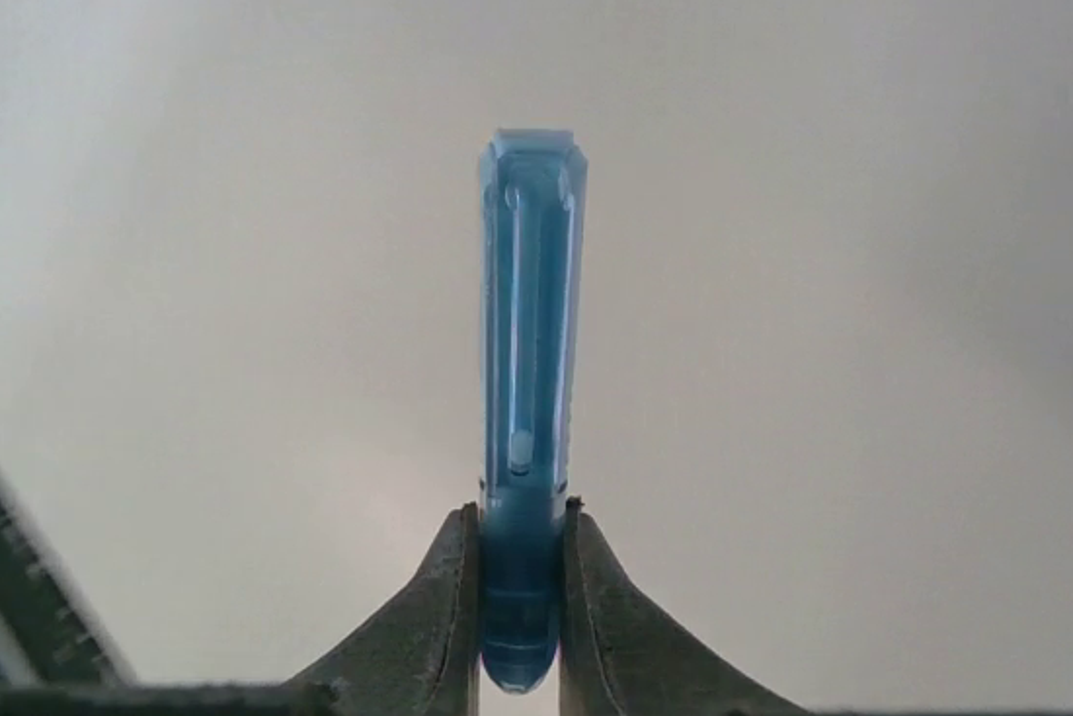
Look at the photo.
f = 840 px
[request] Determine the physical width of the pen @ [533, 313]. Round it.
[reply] Around 1 cm.
